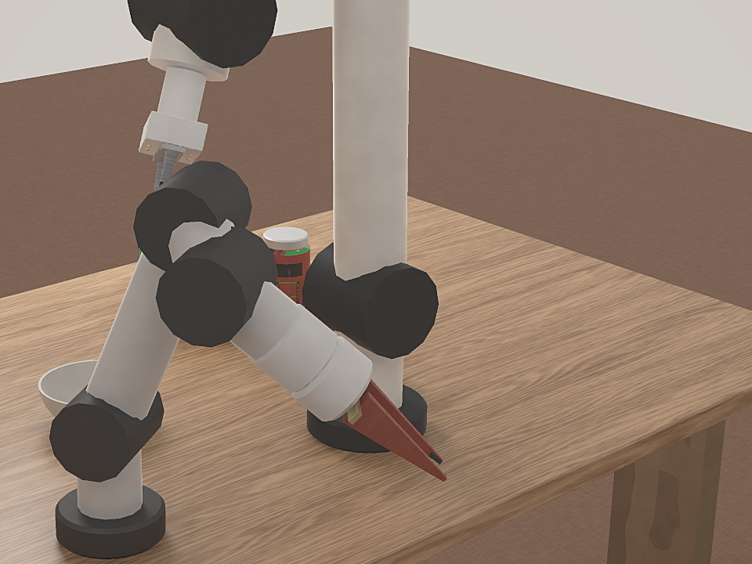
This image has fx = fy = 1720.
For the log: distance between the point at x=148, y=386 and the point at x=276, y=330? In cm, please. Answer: 20
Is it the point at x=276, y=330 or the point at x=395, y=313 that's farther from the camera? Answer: point at x=395, y=313
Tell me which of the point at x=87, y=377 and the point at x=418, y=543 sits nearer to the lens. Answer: point at x=418, y=543
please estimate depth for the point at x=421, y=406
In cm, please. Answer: 204
